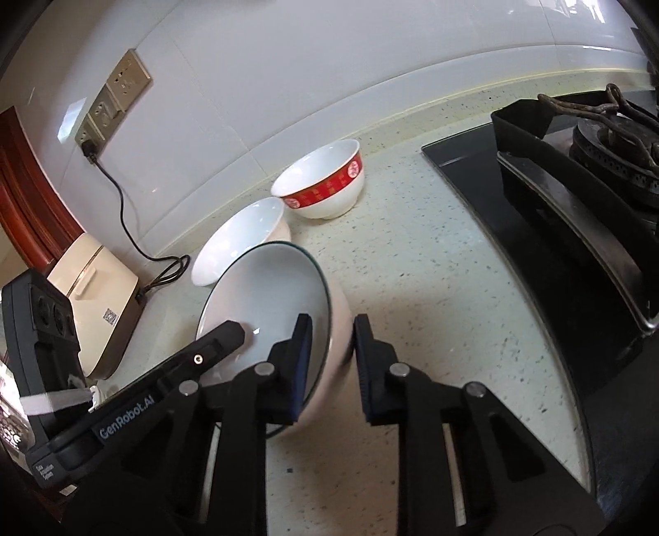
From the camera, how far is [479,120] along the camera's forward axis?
277mm

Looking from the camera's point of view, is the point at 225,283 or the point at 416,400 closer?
the point at 416,400

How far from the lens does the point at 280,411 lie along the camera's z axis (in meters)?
0.065

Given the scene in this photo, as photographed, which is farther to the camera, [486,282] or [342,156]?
[342,156]

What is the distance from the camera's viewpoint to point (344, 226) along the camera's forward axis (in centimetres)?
26.2

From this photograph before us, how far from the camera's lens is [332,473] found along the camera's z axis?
0.345ft

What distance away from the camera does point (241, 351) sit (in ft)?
0.516

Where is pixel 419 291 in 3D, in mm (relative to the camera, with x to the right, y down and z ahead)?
(61, 22, 166)

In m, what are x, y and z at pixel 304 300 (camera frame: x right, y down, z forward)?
(-0.016, 0.024, 0.146)

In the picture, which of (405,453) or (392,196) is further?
(392,196)

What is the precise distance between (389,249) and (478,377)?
0.126 meters

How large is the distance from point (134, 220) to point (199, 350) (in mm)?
498

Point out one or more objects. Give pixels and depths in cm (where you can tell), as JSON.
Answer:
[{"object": "black gas hob", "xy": [577, 231]}, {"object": "coiled black cord", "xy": [165, 272]}, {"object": "red-banded bowl", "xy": [325, 186], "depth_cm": 22.2}, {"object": "cream appliance", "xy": [99, 297]}, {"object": "tiled wall", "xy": [288, 74], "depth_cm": 28.2}]

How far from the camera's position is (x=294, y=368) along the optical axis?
0.268ft

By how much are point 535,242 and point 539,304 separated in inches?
1.90

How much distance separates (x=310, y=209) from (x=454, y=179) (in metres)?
0.145

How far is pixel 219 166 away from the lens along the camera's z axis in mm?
371

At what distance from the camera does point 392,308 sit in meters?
0.168
